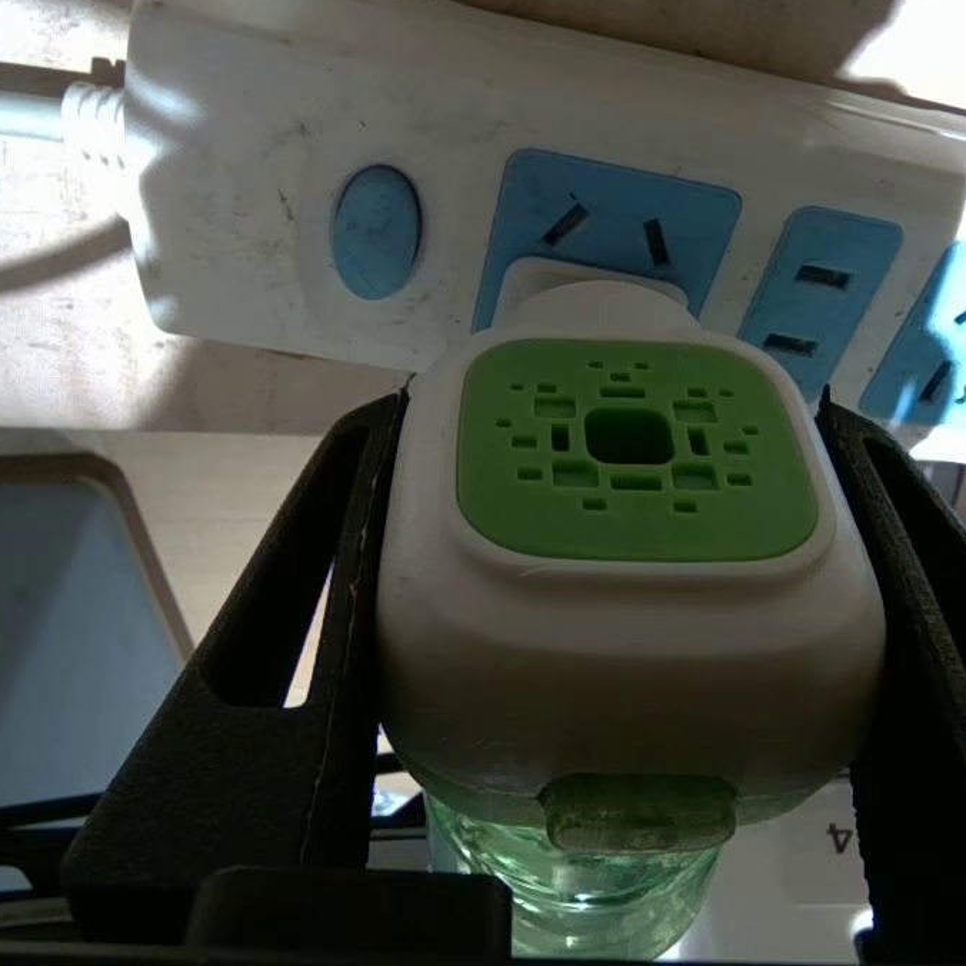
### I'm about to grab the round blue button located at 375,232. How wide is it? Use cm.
I'd estimate 1.3 cm.

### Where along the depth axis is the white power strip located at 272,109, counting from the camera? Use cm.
12.5 cm.

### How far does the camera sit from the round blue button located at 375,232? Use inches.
About 5.4 in from the camera.

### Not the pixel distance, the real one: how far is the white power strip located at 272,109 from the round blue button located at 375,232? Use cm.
Estimated: 2.2 cm.

